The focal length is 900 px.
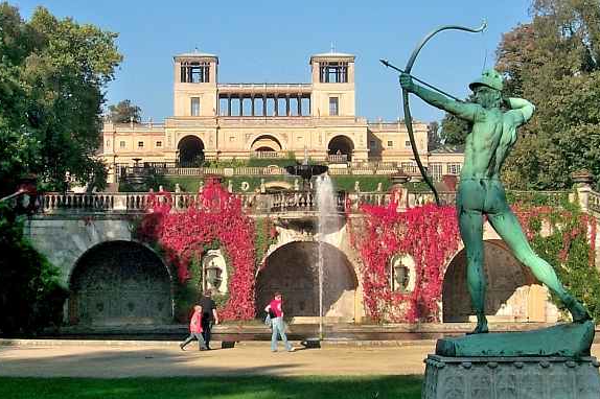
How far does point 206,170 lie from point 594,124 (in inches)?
1419

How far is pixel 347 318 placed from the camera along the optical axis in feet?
113

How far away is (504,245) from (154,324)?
44.6 ft

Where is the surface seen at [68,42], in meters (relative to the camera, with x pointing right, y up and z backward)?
(-13.05, 8.86, -50.39)

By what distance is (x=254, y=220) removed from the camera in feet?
108

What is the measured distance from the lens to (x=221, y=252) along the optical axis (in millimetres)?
32912

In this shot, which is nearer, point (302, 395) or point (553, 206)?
point (302, 395)

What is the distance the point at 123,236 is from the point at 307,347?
13.1 metres

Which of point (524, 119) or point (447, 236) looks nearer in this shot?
point (524, 119)

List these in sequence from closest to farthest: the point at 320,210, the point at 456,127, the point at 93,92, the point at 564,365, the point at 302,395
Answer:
the point at 564,365, the point at 302,395, the point at 320,210, the point at 93,92, the point at 456,127

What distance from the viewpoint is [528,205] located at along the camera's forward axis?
33.8 metres

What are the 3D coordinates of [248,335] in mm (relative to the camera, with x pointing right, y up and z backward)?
(-1641, -4325, -28468)

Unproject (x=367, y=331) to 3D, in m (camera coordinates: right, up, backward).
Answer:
(2.27, -4.47, -30.41)

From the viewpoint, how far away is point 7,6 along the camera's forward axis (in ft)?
145

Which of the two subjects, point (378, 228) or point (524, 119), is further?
point (378, 228)

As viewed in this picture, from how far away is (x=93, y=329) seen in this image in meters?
31.2

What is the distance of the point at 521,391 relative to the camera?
29.2 feet

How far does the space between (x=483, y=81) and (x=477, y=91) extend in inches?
5.0

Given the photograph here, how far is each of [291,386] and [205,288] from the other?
66.7 ft

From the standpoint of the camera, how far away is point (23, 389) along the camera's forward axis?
1231 centimetres

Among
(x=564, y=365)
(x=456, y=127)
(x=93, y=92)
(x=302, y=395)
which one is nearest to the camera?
(x=564, y=365)

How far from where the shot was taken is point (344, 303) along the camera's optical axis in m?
34.9

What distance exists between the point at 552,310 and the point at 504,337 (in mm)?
25973
